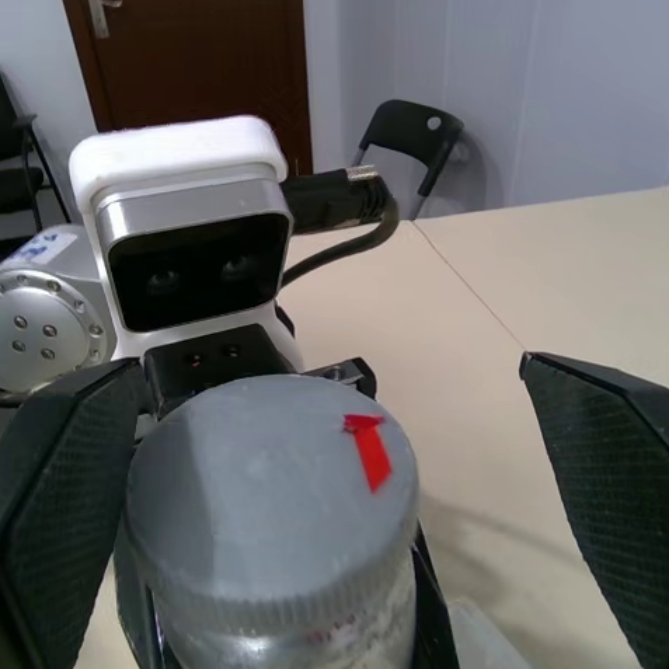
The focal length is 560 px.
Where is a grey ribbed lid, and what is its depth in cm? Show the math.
Position in the image: (268, 487)
Edge pixels: (126, 504), (415, 504)
Span in pixels = 415 - 126 = 289 px
Actual span ~ 4.2 cm
Distance = focal length * actual span / span in pixels = 560 * 4.2 / 289 = 8.1 cm
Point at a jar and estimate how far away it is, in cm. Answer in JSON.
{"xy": [274, 633], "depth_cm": 6.8}
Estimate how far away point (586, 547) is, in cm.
8.2
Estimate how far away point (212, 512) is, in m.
0.077
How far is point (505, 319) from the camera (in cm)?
48.4
